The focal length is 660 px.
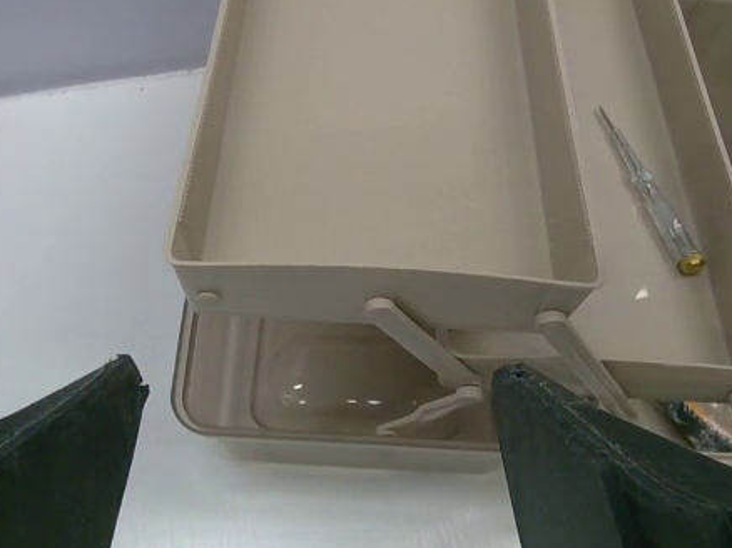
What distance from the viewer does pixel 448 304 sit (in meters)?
0.27

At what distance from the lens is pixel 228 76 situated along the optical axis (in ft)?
1.10

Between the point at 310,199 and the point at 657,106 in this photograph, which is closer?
the point at 310,199

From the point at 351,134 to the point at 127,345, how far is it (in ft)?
0.82

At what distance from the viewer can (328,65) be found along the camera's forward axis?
359 millimetres

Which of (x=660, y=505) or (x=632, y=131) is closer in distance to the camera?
(x=660, y=505)

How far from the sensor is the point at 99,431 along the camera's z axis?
12.2cm

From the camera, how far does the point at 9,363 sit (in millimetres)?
458

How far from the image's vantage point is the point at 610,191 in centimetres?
41.2

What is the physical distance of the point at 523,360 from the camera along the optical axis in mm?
311

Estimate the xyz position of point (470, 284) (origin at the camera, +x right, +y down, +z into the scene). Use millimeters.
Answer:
(40, 4, 257)

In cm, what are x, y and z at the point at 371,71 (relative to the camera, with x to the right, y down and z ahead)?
(0.3, -11.0, 35.9)

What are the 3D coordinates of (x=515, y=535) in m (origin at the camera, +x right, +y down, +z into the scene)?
(0.098, 0.171, 0.424)

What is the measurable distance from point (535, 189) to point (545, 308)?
0.08 meters

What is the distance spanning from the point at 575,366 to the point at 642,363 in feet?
0.12

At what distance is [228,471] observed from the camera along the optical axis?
1.412ft

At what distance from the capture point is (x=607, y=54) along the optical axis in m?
0.48

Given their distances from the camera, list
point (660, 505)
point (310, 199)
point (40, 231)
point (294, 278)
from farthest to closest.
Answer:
point (40, 231)
point (310, 199)
point (294, 278)
point (660, 505)

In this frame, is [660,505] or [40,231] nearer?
[660,505]

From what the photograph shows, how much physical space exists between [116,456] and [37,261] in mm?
427

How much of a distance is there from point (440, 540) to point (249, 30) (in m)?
0.33

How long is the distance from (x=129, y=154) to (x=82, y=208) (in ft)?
0.21

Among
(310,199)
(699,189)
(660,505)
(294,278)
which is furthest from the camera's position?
(699,189)
